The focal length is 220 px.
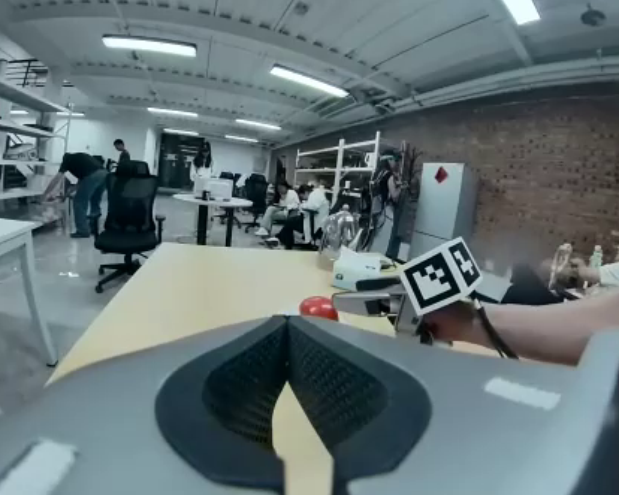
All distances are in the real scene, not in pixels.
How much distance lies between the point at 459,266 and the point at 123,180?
2.345 metres

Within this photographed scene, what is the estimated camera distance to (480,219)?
2.433m

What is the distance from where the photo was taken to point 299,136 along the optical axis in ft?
15.674

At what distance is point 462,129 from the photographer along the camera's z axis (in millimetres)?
2464

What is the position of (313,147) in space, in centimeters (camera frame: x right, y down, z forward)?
(12.0, -229.0, 485.2)

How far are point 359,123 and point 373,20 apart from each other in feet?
8.161

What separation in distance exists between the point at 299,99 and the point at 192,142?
2.638m

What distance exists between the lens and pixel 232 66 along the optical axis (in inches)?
106.78

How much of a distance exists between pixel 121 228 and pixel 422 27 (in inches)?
140.21

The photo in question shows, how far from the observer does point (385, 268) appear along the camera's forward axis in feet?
2.986

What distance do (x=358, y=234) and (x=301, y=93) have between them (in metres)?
4.044

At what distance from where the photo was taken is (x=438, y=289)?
0.873 ft

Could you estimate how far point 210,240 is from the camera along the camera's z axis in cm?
315.5

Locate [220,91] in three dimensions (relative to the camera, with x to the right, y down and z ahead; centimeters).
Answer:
(-160.6, -285.1, 333.7)

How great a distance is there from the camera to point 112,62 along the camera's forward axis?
2107 millimetres

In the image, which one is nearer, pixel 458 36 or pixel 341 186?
pixel 458 36

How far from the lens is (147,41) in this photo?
4.684 ft

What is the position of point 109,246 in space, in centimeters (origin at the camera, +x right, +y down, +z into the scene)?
(-146.1, 4.0, 130.6)

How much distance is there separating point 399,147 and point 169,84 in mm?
4188

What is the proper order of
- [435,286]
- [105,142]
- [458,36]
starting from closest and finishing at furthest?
[435,286] < [458,36] < [105,142]

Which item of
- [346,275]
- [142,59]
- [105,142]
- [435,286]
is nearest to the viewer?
[435,286]

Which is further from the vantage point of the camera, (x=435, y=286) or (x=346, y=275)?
(x=346, y=275)

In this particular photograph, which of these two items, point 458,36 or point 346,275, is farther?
point 458,36
